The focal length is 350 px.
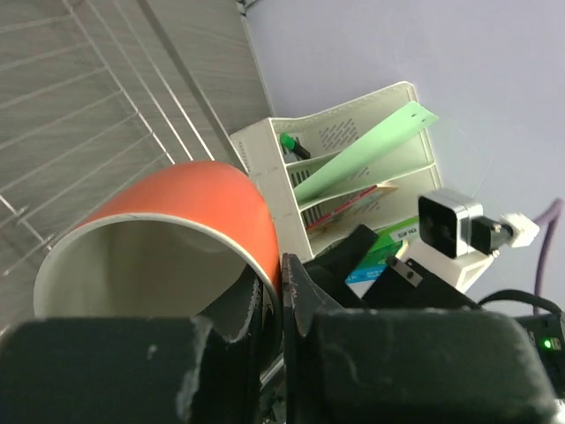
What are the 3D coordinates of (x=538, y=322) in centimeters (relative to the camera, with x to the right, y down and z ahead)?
(17.6, 7.5, 23.6)

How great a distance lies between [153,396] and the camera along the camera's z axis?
0.029 metres

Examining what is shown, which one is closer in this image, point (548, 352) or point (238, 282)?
point (238, 282)

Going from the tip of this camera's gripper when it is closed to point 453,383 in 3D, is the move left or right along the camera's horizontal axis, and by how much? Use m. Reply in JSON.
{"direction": "right", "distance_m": 0.018}

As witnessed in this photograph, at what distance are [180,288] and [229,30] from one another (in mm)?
654

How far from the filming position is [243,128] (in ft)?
2.146

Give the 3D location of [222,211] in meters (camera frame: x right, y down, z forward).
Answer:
(-0.021, -0.001, 0.122)

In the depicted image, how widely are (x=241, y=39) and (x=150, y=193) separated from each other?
0.693m

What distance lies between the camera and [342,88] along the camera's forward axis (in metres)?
0.743

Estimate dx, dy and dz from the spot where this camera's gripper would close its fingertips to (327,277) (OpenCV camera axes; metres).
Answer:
(0.040, 0.034, 0.134)

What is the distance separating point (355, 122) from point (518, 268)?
0.426 m

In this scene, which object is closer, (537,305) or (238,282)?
(238,282)

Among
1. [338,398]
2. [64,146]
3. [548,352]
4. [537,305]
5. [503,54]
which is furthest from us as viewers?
[503,54]

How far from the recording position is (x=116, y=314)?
0.502 ft

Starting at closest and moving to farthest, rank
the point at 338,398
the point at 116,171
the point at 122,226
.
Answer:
the point at 338,398, the point at 122,226, the point at 116,171

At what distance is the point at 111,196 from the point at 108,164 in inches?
1.56

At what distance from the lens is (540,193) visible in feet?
1.987

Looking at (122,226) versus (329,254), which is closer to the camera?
(122,226)

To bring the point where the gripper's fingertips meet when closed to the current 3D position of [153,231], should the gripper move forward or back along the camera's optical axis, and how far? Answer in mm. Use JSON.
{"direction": "forward", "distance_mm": 30}

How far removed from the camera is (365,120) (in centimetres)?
71.7

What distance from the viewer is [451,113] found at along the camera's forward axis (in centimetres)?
64.9

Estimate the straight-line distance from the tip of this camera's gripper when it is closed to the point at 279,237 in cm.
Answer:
45.9

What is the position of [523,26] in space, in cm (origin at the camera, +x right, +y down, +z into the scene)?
(39.6, -30.9, 56.4)

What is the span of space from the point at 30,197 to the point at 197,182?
0.299 m

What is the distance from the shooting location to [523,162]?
0.607 m

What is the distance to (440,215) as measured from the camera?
0.248m

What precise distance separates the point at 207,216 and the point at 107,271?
0.226 feet
